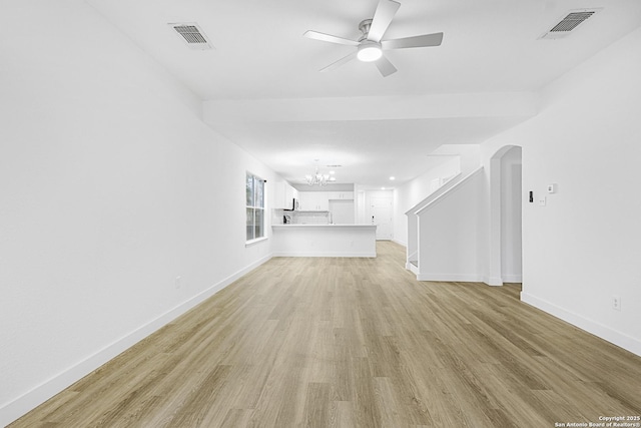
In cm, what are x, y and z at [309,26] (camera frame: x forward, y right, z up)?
(230, -9, 152)

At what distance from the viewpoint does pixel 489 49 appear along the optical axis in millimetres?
2641

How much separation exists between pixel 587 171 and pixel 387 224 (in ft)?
34.3

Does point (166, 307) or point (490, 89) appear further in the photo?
point (490, 89)

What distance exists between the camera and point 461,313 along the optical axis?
3273mm

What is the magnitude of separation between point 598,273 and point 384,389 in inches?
96.3

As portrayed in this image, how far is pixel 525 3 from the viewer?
2064 millimetres

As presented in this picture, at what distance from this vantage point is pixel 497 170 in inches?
182

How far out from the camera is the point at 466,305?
3576 millimetres

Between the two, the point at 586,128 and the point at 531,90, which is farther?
the point at 531,90

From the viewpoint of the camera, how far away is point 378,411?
5.21ft

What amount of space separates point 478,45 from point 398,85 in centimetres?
94

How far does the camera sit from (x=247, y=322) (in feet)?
9.78

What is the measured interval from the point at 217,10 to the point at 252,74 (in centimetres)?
97

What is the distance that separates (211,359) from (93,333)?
33.5 inches

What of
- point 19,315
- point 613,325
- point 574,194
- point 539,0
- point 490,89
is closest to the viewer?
point 19,315

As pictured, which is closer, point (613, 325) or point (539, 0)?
point (539, 0)

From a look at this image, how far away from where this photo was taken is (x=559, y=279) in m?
3.16

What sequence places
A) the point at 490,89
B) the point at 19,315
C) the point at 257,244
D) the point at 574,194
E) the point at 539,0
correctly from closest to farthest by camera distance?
the point at 19,315, the point at 539,0, the point at 574,194, the point at 490,89, the point at 257,244

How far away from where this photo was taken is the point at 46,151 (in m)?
1.73

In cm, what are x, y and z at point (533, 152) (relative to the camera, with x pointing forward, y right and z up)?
(361, 271, 78)

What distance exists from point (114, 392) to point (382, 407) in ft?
5.41

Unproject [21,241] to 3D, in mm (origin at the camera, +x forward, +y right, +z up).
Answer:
(1591, -1673, -151)
